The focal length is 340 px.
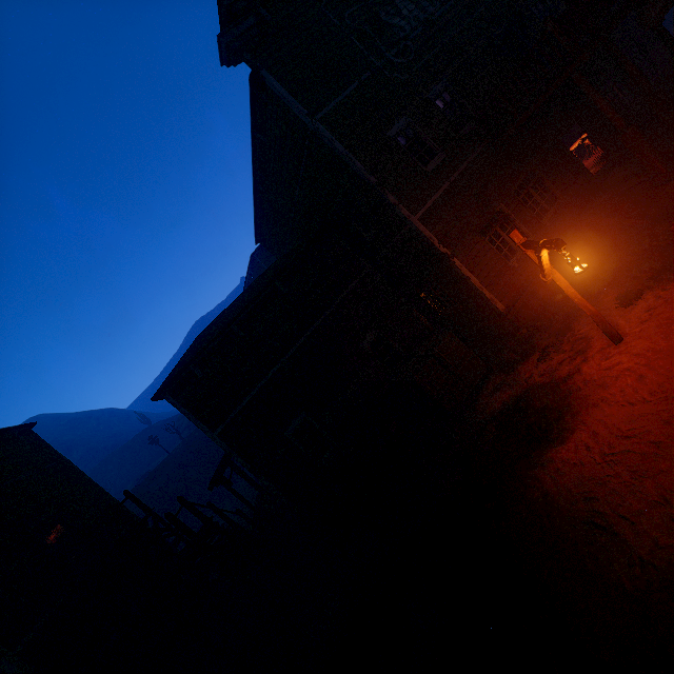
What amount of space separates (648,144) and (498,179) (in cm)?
352

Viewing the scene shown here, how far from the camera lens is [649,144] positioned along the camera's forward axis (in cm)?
851

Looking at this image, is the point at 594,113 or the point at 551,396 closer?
the point at 551,396

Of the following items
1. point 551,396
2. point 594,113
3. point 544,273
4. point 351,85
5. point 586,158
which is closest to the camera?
point 544,273

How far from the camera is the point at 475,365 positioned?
10664mm

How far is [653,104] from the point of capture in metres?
9.01

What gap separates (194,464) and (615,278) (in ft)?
121

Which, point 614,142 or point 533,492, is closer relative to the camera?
point 533,492

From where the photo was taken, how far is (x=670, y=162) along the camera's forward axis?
916cm

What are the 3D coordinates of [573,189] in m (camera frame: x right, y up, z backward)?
(8.02, 5.02, -11.44)

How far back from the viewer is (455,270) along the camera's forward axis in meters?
10.2

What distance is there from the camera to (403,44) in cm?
1061

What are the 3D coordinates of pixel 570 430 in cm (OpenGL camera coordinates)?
(461, -184, -666)

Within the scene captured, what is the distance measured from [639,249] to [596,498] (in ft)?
24.3

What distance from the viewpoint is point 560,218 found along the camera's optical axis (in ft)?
36.6

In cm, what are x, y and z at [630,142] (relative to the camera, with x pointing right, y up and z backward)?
(747, 495, -859)

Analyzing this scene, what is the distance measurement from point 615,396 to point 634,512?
2371mm

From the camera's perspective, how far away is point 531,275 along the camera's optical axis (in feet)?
34.8

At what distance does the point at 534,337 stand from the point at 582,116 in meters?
8.46

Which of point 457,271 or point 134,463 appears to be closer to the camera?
point 457,271

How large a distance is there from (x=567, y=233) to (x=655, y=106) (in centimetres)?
357

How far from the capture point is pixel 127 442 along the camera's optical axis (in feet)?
197

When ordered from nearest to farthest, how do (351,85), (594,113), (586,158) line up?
(351,85) < (594,113) < (586,158)
